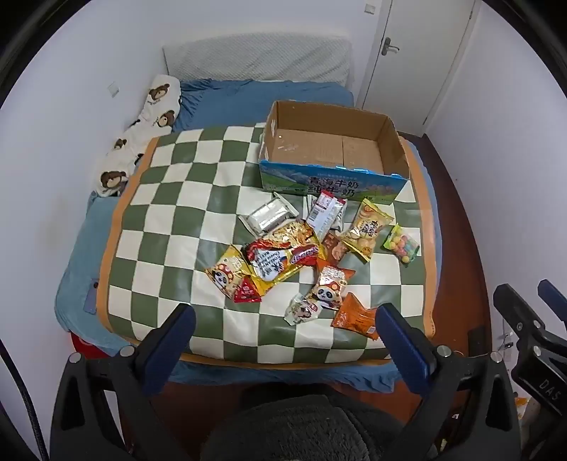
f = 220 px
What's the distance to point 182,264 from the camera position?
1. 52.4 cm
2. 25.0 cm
2
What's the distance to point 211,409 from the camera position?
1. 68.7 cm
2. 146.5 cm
1
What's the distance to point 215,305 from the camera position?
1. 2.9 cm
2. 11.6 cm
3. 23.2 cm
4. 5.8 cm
3
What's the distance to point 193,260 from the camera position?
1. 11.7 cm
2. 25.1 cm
2
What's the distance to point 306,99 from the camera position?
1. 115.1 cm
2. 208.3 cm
1
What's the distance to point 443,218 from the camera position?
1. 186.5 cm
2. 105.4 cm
2
